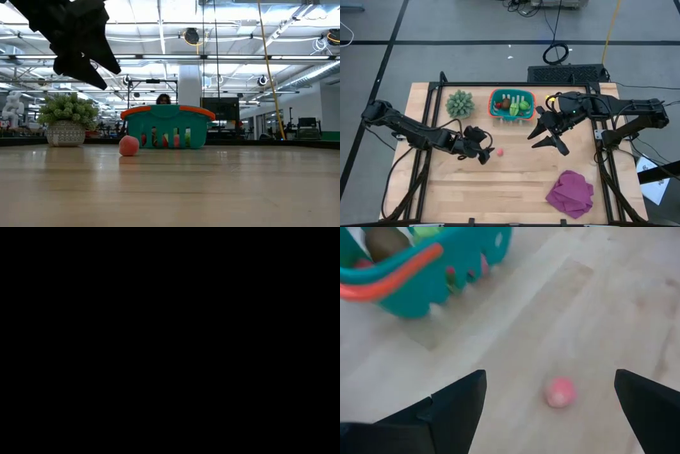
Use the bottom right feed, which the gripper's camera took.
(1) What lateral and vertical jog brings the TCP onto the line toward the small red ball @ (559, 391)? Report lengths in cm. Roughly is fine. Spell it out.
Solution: Two centimetres to the right, then six centimetres down.
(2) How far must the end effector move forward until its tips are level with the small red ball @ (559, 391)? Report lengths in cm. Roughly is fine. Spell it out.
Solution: Eight centimetres.
